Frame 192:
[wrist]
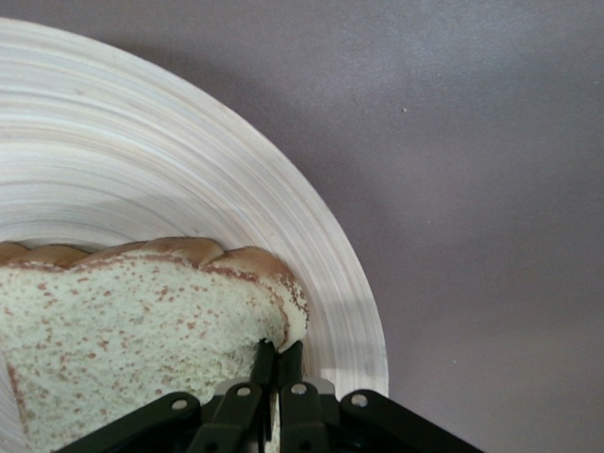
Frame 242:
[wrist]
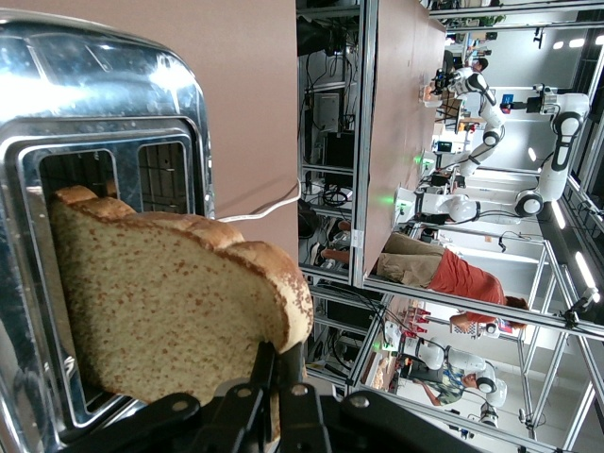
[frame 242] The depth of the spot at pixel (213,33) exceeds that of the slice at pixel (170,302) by 12.7 in.
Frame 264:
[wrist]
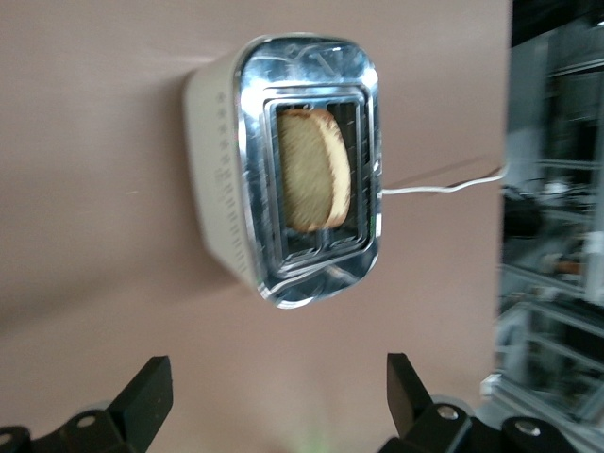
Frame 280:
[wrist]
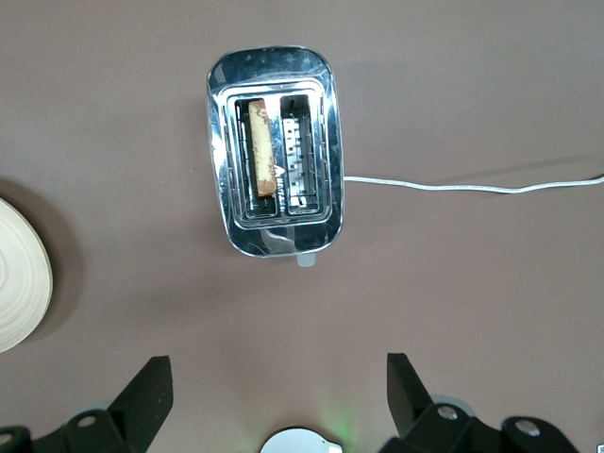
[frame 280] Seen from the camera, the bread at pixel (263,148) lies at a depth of 16.9 in.
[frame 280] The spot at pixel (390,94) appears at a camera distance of 23.6 in.
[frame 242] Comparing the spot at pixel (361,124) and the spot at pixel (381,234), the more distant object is the spot at pixel (381,234).
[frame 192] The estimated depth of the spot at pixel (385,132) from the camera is 6.7 in.
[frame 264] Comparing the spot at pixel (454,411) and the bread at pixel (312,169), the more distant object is the bread at pixel (312,169).
